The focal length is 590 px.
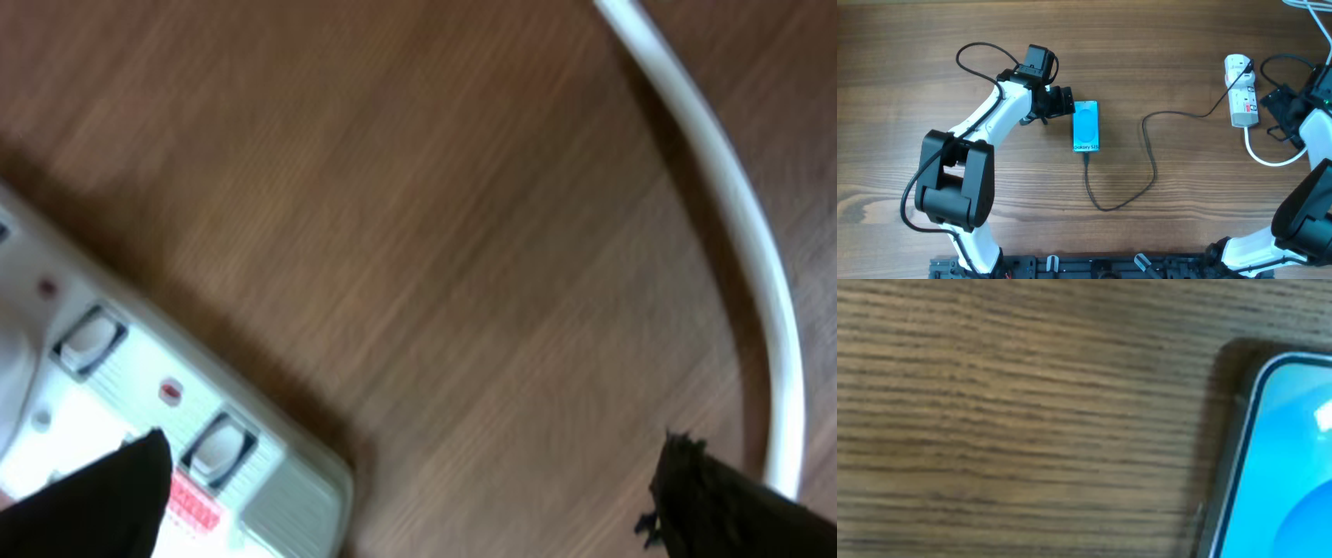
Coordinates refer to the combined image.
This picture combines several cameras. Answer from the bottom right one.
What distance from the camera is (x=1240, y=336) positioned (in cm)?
13.6

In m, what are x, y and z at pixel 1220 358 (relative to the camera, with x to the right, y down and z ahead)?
(0.030, -0.014, 0.136)

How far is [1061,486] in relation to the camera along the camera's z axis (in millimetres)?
135

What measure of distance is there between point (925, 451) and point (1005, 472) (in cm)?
1.8

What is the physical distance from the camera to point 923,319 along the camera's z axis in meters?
0.12

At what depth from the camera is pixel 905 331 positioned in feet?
0.38

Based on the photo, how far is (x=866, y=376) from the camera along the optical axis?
0.12m

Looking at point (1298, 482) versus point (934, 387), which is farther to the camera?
point (1298, 482)

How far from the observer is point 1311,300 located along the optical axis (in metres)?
0.14

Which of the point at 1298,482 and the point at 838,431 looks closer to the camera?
the point at 838,431

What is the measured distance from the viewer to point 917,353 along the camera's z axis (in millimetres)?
117

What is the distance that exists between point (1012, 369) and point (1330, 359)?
0.07 metres

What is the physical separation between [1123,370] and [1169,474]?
28 mm

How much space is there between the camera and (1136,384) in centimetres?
13.2

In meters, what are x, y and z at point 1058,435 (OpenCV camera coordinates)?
(-0.006, 0.003, 0.131)

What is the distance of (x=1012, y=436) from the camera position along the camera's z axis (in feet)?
0.42

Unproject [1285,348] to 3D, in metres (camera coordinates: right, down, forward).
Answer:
(0.046, -0.016, 0.139)

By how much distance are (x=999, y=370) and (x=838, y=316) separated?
0.111ft

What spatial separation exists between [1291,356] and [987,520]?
7.6cm
